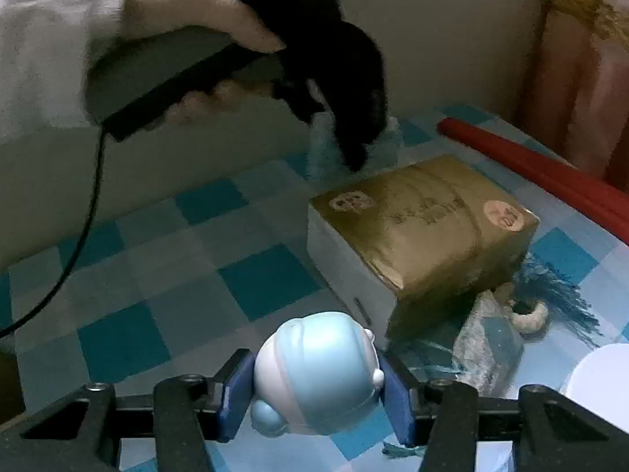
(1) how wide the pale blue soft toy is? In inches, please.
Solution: 1.6
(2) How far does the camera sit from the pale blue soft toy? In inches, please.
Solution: 4.9
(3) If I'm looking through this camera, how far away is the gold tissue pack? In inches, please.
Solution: 9.6
